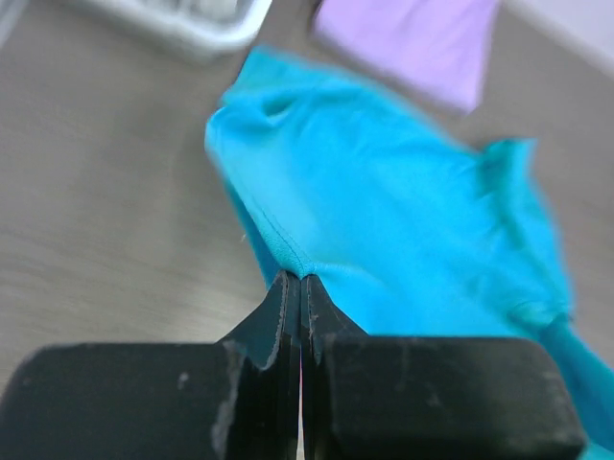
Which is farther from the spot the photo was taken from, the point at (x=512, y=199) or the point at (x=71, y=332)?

The point at (x=512, y=199).

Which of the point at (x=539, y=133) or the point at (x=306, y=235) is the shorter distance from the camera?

The point at (x=306, y=235).

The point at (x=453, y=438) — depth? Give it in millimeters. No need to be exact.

29 millimetres.

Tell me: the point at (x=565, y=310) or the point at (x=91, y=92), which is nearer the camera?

The point at (x=91, y=92).

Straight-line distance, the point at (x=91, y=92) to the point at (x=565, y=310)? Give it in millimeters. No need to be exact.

616 millimetres.

